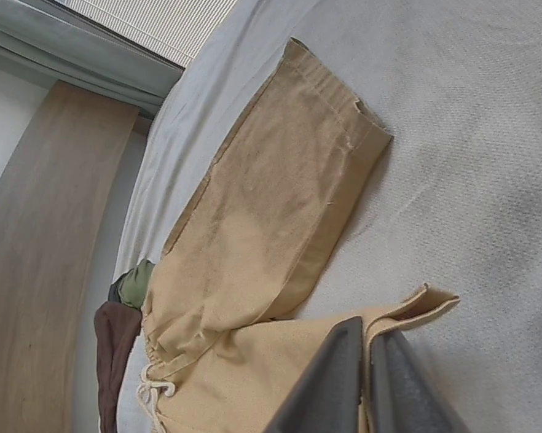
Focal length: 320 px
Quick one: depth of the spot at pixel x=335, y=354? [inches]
From the lens, the spot at pixel x=335, y=354 is about 3.1in away.
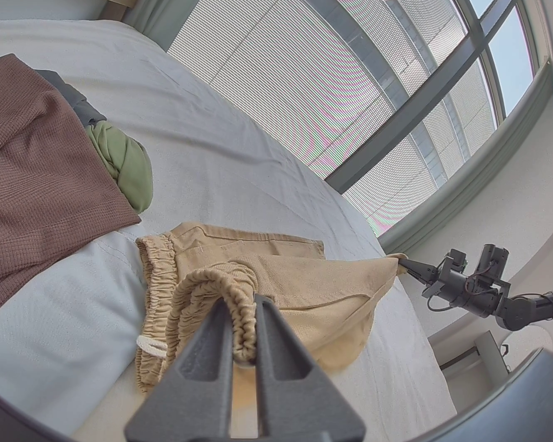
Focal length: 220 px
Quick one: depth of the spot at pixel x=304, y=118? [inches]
From the lens, the spot at pixel x=304, y=118 is about 46.7in away.
